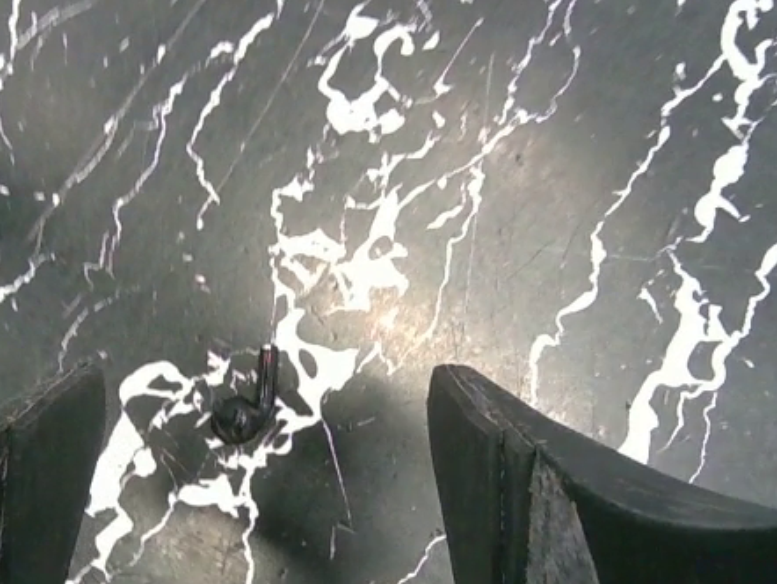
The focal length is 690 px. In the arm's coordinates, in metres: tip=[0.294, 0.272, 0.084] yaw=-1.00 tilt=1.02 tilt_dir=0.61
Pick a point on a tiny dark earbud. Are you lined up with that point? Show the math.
Tiny dark earbud: at (246, 407)
Going straight down, the gripper lands at: (286, 383)
Gap right in the picture ≈ -0.012 m
Gap up in the picture ≈ -0.007 m
Picture right, in the arm's axes = (cos(yaw), sin(yaw)) = (cos(-1.00), sin(-1.00)) = (0.540, -0.841)
Picture up, in the arm's axes = (-sin(yaw), cos(yaw)) = (0.841, 0.540)
Move = gap right * picture right + gap up * picture up = -0.012 * (0.540, -0.841) + (-0.007) * (0.841, 0.540) = (-0.012, 0.006) m
Goal = tip + move = (0.294, 0.272) + (-0.012, 0.006) = (0.282, 0.278) m
Distance to move = sqrt((-0.012)^2 + 0.006^2) = 0.013 m
Lined up (within 0.02 m)? 0.013 < 0.02, so yes
